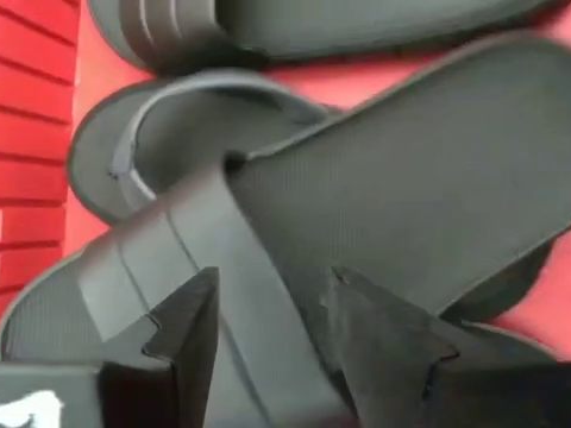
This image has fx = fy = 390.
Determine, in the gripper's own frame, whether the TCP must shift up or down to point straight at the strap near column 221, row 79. Up
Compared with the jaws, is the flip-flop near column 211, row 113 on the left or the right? Left
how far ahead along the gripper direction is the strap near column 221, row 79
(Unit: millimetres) About 99 millimetres
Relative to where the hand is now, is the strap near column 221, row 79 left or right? Left
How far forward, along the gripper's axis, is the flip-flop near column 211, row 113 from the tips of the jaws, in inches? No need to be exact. About 5 inches
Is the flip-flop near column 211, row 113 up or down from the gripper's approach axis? Up
